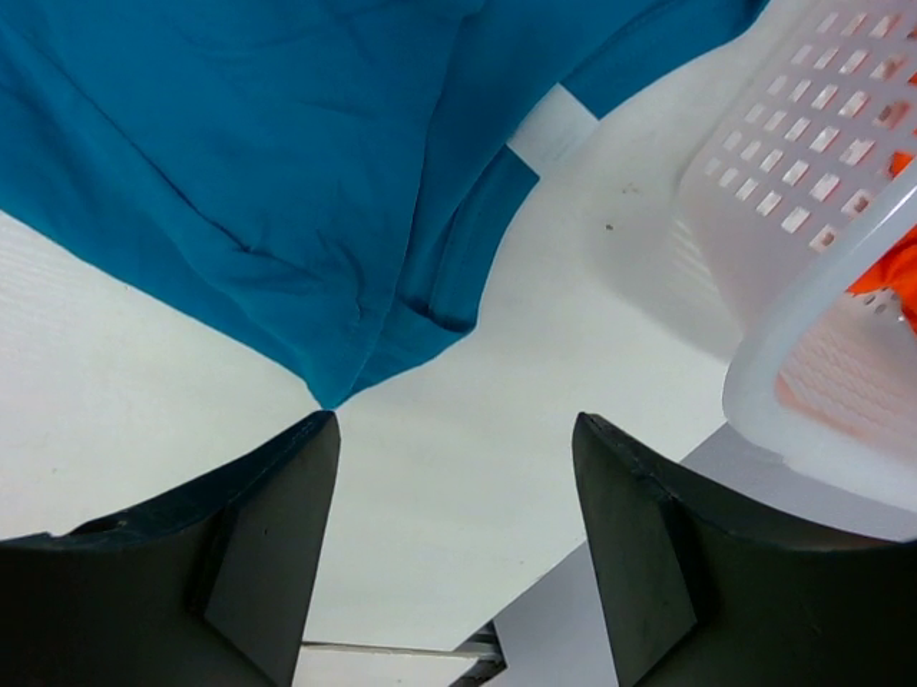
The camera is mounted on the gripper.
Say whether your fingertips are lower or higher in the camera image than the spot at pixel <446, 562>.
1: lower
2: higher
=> 2
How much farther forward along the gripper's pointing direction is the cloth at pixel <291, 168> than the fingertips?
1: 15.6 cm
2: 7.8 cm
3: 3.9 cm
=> 2
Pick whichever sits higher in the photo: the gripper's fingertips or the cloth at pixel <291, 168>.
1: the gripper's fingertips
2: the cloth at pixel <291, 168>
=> 2
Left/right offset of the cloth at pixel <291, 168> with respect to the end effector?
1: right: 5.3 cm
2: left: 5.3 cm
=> 2
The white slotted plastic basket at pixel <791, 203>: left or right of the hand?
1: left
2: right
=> 2
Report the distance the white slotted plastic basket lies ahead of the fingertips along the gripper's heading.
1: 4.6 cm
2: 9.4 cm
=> 1
